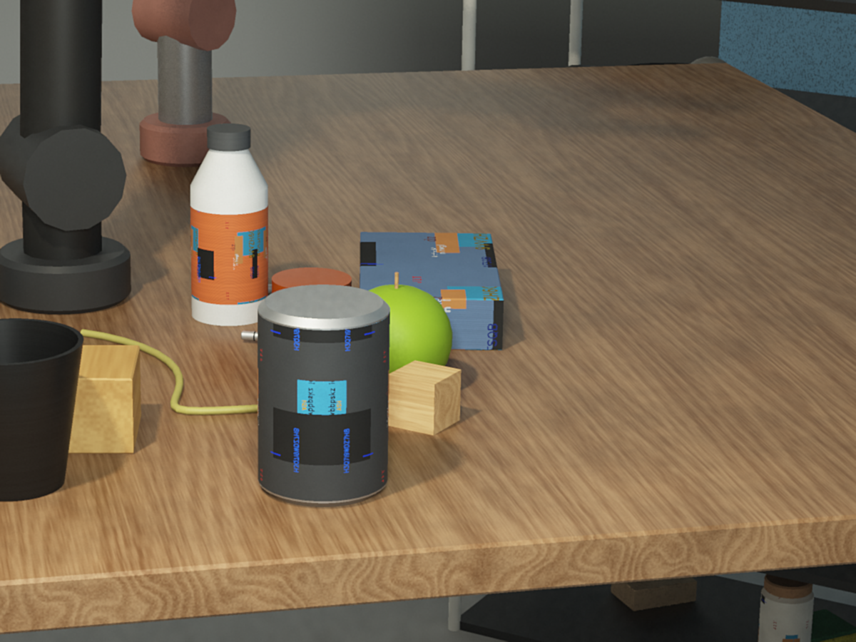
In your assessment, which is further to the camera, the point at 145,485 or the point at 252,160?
the point at 252,160

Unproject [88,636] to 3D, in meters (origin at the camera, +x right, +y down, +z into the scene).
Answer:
(-0.430, 0.399, 2.953)

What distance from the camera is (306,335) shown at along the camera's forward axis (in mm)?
1270

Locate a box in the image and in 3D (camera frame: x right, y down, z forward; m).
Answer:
(444, 277), at (0.012, -0.030, 1.615)

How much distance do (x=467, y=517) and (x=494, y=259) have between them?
39.9cm

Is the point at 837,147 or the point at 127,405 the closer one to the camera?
the point at 127,405

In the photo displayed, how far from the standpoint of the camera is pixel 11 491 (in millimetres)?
1300

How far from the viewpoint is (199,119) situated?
2.063 metres

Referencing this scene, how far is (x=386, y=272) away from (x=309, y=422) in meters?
0.353

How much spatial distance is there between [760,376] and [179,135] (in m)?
0.699

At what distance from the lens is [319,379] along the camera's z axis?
50.27 inches

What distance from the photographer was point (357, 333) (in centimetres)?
127.5

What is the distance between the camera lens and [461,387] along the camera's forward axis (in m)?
1.504

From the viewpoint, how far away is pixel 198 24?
2022mm

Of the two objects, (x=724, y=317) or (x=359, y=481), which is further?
(x=724, y=317)

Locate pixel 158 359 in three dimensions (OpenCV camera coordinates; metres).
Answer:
(-0.178, 0.026, 1.546)

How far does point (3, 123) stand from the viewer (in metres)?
2.208

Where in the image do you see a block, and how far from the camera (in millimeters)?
[424,397], 1414 millimeters

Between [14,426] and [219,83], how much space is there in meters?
1.165
